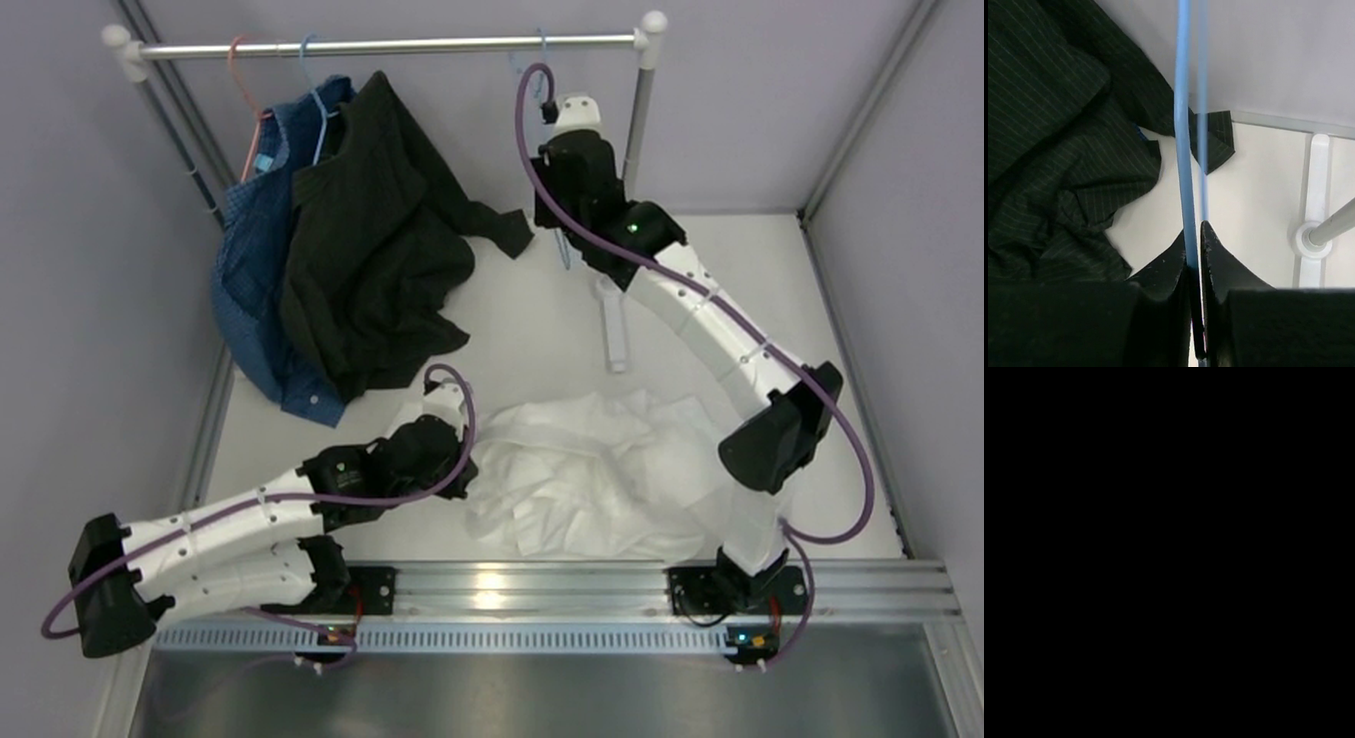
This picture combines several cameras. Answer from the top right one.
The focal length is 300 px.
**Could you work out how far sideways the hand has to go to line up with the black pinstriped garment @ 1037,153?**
Left 9.7 inches

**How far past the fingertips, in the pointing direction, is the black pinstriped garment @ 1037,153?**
9.6 inches

